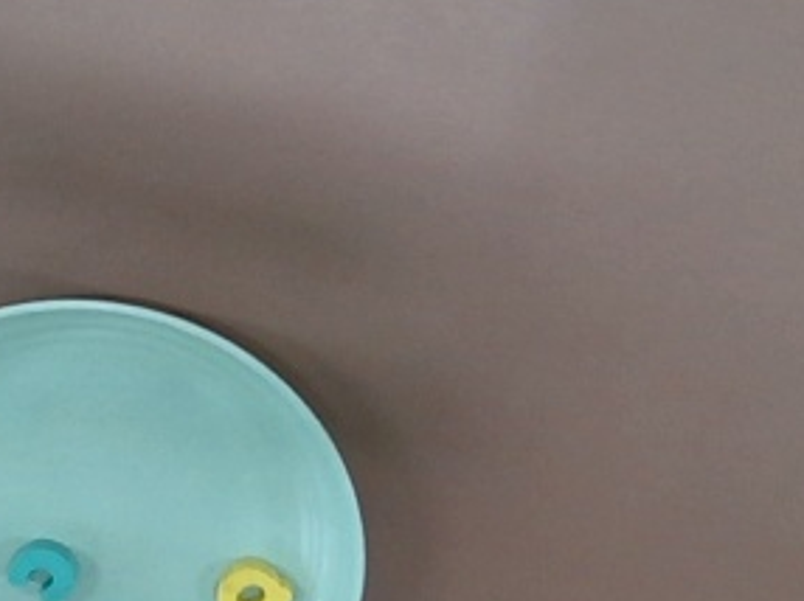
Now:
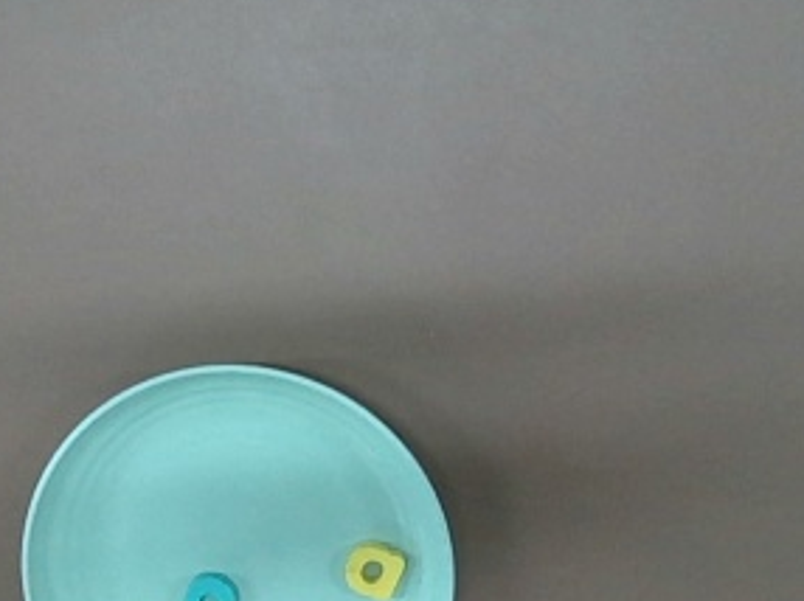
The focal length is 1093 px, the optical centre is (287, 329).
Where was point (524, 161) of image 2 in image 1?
[602, 175]
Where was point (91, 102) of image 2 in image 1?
out of view
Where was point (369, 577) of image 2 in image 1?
[247, 600]
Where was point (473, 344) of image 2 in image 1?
[461, 370]
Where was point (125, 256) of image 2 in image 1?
[65, 125]
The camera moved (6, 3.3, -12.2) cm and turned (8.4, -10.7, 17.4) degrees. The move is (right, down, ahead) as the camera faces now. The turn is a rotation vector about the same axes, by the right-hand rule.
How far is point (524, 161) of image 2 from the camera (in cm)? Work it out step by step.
In image 1: (602, 175)
Lens distortion: small
With the camera's turn undone = (602, 175) rotated by (-8.4, 10.7, -17.4) degrees = (787, 206)
Parallax in x = 787 - 524 = 263 px
Pixels from centre = 787 - 287 = 500 px
Depth = (focal length * move right - pixels from centre * move ahead) / parallax = (1093 * 6 - 500 * (-12.2)) / 263 = (6558 - (-6100)) / 263 = 12658 / 263 = 48.1 cm
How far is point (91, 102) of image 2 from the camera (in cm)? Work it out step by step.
In image 1: out of view, so can't triangulate
Estimated depth ≈ 48.9 cm
